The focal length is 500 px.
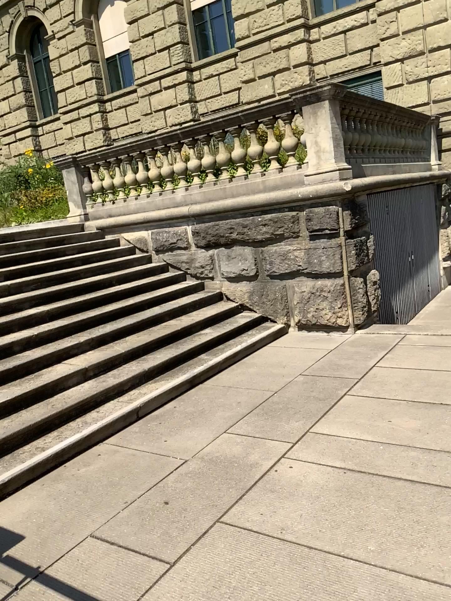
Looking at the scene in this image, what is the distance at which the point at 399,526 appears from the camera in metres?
2.42

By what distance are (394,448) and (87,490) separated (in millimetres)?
1974

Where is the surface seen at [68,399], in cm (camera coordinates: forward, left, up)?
(428, 134, -90)

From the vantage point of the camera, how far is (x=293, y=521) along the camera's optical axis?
256cm

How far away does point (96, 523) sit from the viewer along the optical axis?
9.18 feet

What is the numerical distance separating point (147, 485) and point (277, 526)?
941mm

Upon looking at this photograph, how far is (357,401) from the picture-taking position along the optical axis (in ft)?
13.2

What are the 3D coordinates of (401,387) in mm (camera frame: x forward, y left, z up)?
(4211, -1492, -787)

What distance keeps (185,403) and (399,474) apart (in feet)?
6.89

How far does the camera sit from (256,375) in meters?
4.98

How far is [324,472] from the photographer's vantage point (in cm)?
301

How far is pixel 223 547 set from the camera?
2.44m

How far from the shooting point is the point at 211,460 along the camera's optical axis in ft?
11.0

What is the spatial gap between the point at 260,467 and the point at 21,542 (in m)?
1.43

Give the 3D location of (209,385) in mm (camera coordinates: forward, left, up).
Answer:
(4887, 150, -890)

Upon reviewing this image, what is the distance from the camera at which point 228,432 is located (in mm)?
3756
